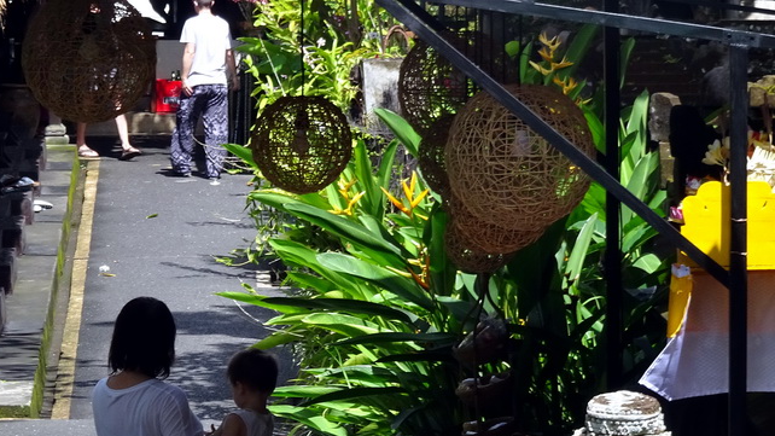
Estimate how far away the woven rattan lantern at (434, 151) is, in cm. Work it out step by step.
Edge pixels: (448, 113), (443, 198)
True size ~ 35.2 cm
Size in pixels = sqrt((448 - 443)**2 + (198 - 113)**2) = 85 px
Focal length ~ 3410 px
Distance from the camera = focal length * true size / size in pixels = 3410 * 35.2 / 85 = 1412.1 cm
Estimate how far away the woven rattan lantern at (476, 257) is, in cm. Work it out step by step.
Edge pixels: (445, 225), (504, 266)
True size ~ 29.0 cm
Size in pixels = sqrt((504 - 445)**2 + (266 - 225)**2) = 72 px
Distance from the camera = focal length * true size / size in pixels = 3410 * 29.0 / 72 = 1373.5 cm
